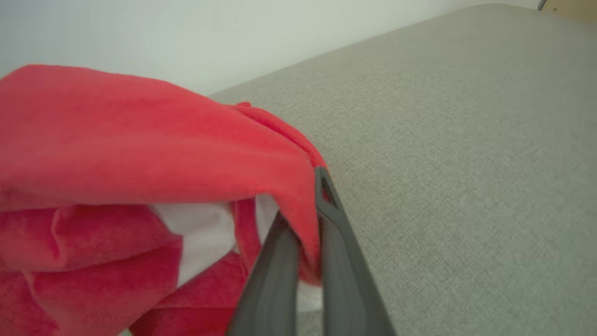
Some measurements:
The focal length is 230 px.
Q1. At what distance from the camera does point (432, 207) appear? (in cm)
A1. From where the picture was taken, point (432, 207) is about 16.2 centimetres away.

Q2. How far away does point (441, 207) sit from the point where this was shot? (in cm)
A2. The range from the camera to point (441, 207) is 16.2 centimetres.

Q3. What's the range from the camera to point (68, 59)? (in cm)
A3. From the lens, point (68, 59) is about 28.5 centimetres away.

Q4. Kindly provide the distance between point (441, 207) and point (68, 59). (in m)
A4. As the crow flies, point (441, 207) to point (68, 59) is 0.458 metres.

